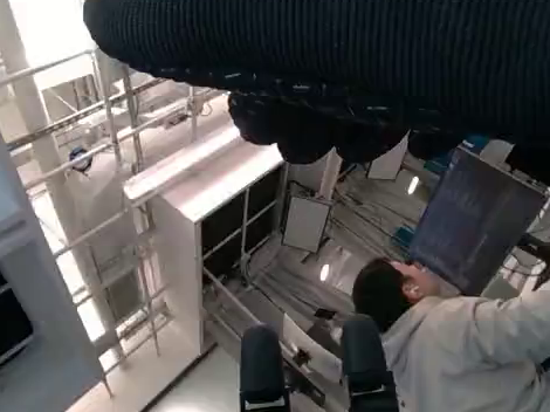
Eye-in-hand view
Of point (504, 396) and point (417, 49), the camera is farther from point (504, 396).
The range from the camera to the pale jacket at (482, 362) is 0.936 m.
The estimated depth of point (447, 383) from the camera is 0.971 m.
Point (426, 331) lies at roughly 1.002 m from the camera.
